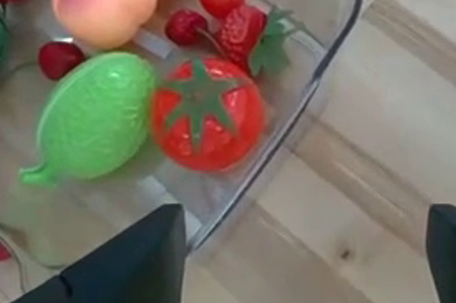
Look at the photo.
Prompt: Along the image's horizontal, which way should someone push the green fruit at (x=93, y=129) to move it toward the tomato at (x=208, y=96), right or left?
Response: right

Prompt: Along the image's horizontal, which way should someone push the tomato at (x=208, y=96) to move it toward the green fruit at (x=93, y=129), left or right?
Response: left

